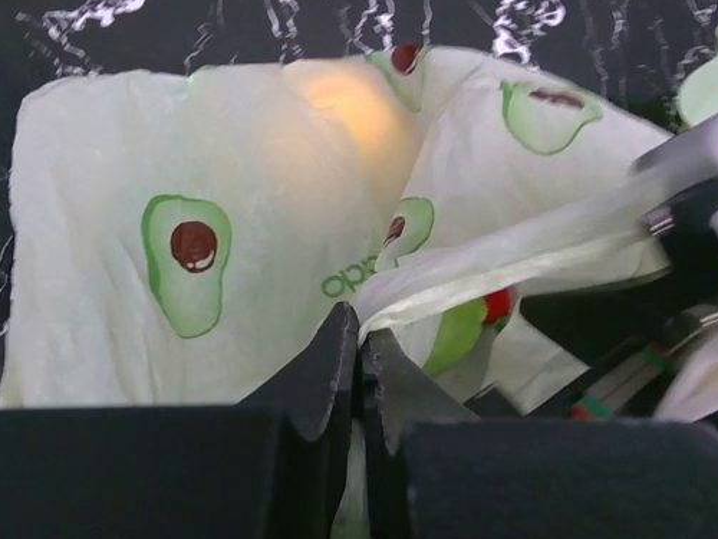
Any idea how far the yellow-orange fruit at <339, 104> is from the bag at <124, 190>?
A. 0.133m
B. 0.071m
A. 0.133m
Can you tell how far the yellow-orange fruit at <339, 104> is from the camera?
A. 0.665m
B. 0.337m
B. 0.337m
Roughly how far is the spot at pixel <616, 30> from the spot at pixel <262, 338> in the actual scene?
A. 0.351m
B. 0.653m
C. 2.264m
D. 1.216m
A. 0.351m
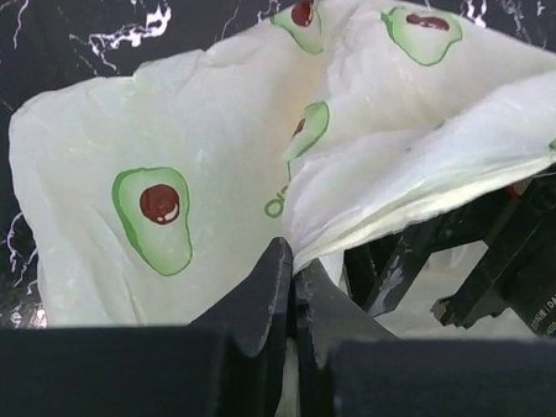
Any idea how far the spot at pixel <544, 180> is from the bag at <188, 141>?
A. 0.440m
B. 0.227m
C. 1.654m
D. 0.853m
B. 0.227m
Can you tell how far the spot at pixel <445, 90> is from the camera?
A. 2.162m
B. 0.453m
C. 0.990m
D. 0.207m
D. 0.207m
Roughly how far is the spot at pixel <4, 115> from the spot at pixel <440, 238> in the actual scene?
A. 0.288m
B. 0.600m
A. 0.288m
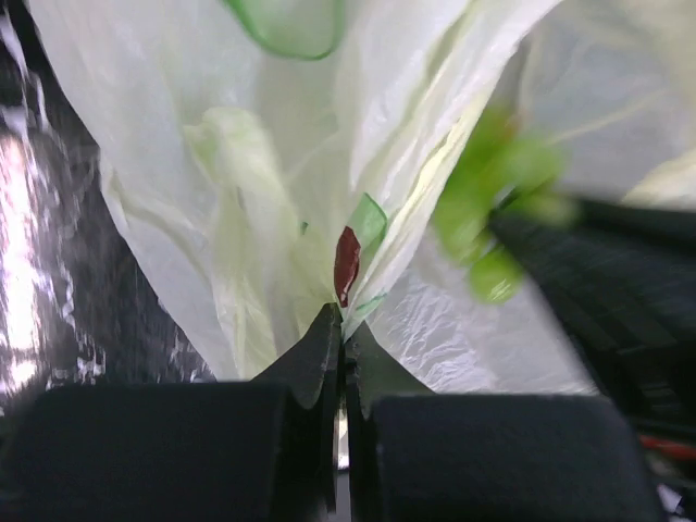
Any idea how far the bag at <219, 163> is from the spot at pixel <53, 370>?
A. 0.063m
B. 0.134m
B. 0.134m
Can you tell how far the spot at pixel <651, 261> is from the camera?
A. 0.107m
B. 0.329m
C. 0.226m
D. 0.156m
A. 0.107m
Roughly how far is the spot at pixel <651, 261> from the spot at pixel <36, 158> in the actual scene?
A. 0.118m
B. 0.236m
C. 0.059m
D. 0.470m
B. 0.236m
